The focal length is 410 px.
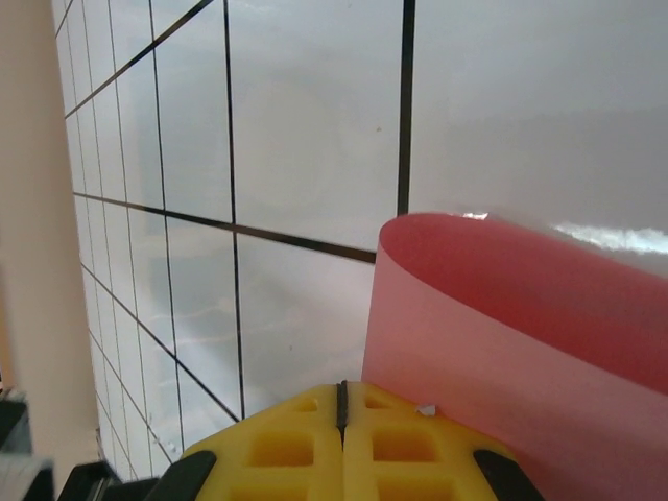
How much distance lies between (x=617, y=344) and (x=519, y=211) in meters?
0.030

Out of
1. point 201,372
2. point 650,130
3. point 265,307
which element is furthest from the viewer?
point 201,372

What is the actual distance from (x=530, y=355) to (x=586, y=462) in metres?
0.017

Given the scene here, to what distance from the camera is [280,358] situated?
168mm

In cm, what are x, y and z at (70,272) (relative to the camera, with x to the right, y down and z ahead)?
(-39.5, 2.7, 61.4)

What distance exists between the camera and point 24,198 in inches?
22.55

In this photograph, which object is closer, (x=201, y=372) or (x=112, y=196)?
(x=201, y=372)

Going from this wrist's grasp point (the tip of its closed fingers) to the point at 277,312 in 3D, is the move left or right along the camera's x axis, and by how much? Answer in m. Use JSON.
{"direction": "left", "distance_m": 0.025}

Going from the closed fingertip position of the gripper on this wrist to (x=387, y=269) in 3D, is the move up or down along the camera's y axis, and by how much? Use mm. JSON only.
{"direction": "up", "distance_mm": 31}

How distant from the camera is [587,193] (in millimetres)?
73

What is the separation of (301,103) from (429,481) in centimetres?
11.7

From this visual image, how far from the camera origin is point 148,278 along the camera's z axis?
1.026 feet

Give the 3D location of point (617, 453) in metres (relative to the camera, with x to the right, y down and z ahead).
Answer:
(0.041, 0.029, 0.059)

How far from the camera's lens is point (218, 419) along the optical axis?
0.231 m

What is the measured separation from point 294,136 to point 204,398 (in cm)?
17.7

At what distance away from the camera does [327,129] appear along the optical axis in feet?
0.419

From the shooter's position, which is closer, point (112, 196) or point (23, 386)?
point (112, 196)

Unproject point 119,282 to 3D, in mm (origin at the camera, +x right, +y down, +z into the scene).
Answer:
(-207, 26, 396)

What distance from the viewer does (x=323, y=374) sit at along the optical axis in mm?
145

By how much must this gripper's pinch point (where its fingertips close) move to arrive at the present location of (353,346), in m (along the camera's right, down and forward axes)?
(0.004, -0.006, 0.037)

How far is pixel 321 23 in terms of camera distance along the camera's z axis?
0.123m

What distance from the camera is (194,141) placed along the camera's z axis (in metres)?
0.210

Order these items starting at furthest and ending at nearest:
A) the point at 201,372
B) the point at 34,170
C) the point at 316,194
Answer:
the point at 34,170 → the point at 201,372 → the point at 316,194

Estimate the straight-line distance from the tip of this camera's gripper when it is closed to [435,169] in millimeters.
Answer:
59

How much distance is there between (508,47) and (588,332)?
5.6 cm

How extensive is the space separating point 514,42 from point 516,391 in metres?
0.066
